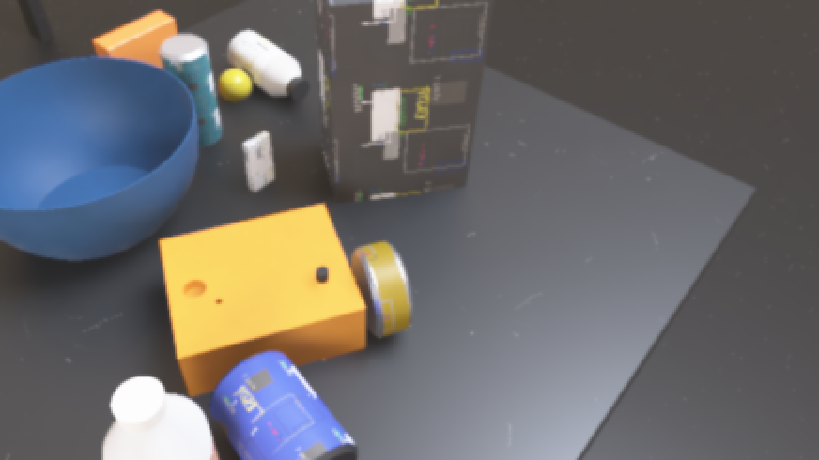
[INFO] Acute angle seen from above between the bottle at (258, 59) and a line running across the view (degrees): 45
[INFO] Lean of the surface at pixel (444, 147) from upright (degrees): 0
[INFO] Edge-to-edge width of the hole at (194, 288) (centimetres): 2.1
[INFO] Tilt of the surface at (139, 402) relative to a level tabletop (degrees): 0
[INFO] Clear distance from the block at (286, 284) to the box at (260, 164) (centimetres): 10.3
